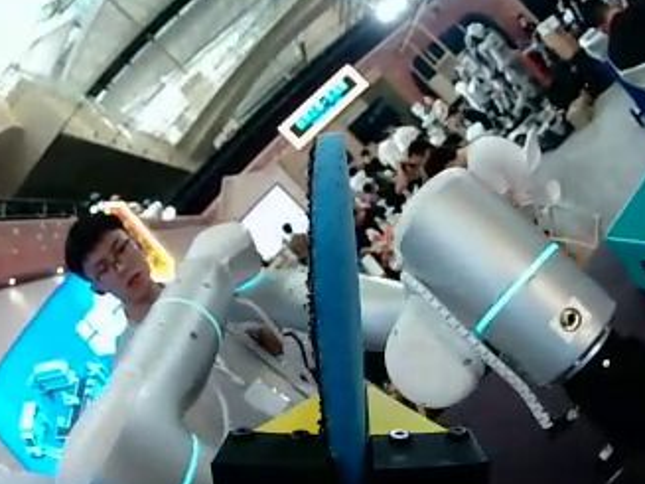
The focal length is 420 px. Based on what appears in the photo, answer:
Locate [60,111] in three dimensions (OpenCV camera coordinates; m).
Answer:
(-3.424, -1.652, 4.413)

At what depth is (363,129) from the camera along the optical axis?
699.9 cm

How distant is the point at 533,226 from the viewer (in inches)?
12.07

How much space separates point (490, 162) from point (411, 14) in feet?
16.71

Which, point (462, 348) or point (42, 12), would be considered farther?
point (42, 12)

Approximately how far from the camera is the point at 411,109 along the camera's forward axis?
657.5cm

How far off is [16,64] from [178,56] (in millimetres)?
2567

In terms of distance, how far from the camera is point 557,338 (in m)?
0.26

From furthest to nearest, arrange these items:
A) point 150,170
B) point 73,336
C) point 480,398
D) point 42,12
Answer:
point 150,170
point 42,12
point 73,336
point 480,398

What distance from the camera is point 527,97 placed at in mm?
4172

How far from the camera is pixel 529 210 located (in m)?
2.16

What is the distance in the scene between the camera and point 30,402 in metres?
1.30

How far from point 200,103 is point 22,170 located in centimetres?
331.4

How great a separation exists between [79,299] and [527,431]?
1.51m

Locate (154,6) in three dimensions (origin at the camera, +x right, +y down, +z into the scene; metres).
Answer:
(-2.358, -3.186, 4.714)

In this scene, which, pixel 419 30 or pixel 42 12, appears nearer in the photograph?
pixel 42 12

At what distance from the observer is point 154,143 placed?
640.5 cm
